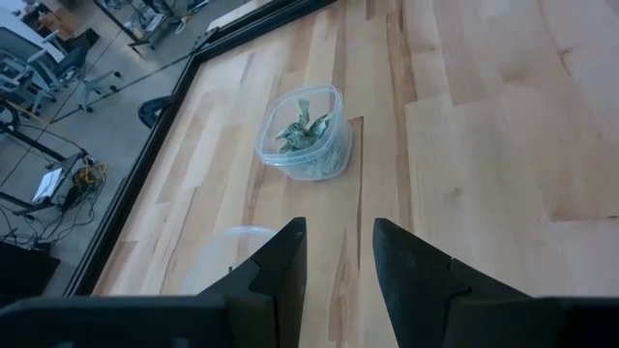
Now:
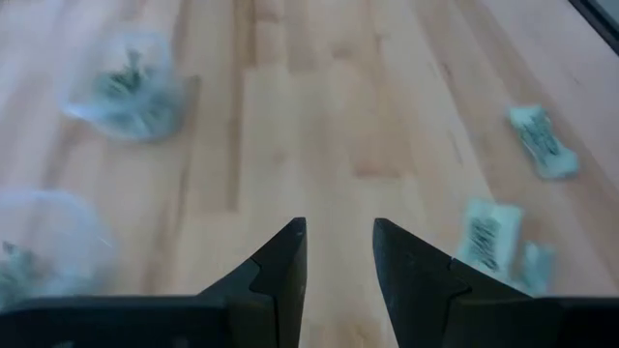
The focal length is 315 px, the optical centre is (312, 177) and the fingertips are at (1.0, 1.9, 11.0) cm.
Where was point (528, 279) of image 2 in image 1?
out of view
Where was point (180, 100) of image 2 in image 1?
[346, 140]
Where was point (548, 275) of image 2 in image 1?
out of view
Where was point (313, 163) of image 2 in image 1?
[495, 201]
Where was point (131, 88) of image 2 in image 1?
[308, 135]
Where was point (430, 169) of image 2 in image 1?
out of view
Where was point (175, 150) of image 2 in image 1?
[346, 187]
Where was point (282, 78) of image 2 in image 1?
[448, 110]
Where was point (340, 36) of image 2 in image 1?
[512, 57]
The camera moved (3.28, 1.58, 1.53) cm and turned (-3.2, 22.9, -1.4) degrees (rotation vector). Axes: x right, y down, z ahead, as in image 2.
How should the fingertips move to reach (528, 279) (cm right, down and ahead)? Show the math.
In image 1: out of view, so can't triangulate
Depth by eye ≈ 17.5 cm
Right of the camera ≈ 12.2 cm
Down from the camera ≈ 5.8 cm
Offset = (right, down, depth) - fingertips = (12.2, 5.8, 17.5) - (1.0, 1.9, 11.0) = (11.2, 3.9, 6.5) cm
Between the fingers? no
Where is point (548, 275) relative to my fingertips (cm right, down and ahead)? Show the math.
In image 1: out of view, so can't triangulate
Depth by eye ≈ 17.9 cm
Right of the camera ≈ 13.7 cm
Down from the camera ≈ 5.6 cm
Offset = (right, down, depth) - fingertips = (13.7, 5.6, 17.9) - (1.0, 1.9, 11.0) = (12.7, 3.7, 6.9) cm
Between the fingers? no
